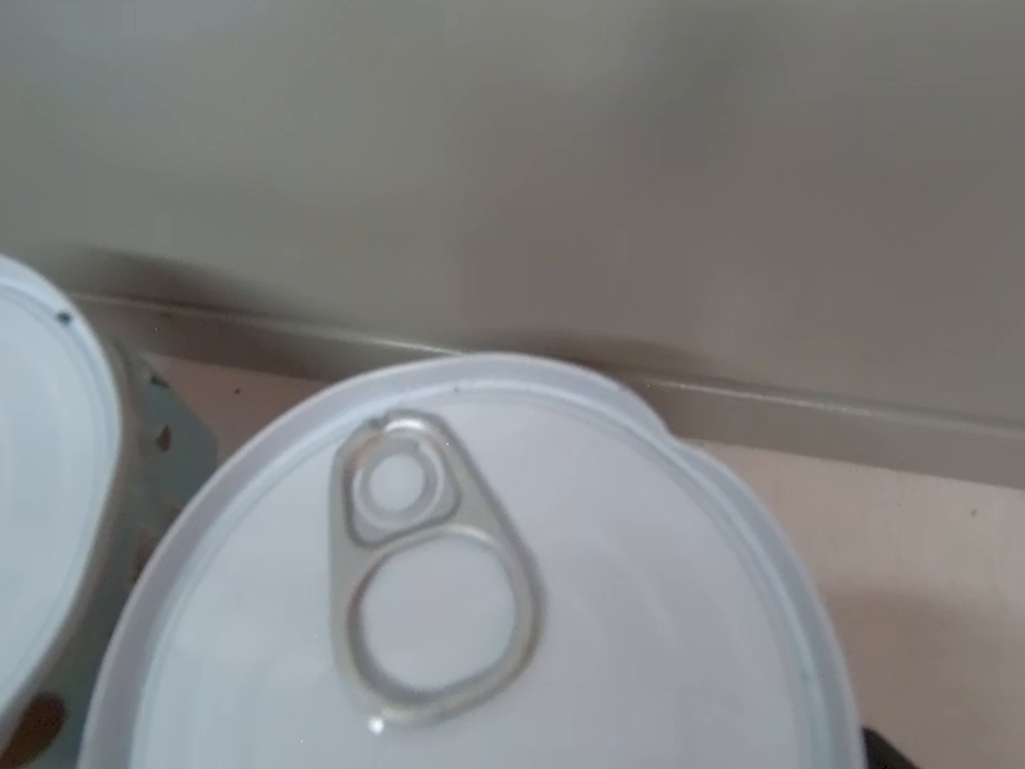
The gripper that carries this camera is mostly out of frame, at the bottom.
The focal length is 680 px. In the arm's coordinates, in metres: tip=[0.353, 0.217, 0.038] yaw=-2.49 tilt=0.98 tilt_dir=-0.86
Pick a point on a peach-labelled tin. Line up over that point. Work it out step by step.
Peach-labelled tin: pixel (464, 669)
Spot straight below the gripper: (494, 768)
Error right in the image ≈ 0.000 m
Error up in the image ≈ 0.008 m
Image right, in the arm's axes = (cos(yaw), sin(yaw)) = (cos(-2.49), sin(-2.49)) = (-0.795, -0.606)
Image up, in the arm's axes = (-sin(yaw), cos(yaw)) = (0.606, -0.795)
Move = error right × image right + error up × image up = 0.000 × (-0.795, -0.606) + 0.008 × (0.606, -0.795) = (0.005, -0.006) m
New position = tip + move = (0.353, 0.217) + (0.005, -0.006) = (0.358, 0.211) m
Distance to move = √(0.005² + (-0.006)²) = 0.008 m
Lined up before the move (within 0.02 m)? 0.008 < 0.02, so yes
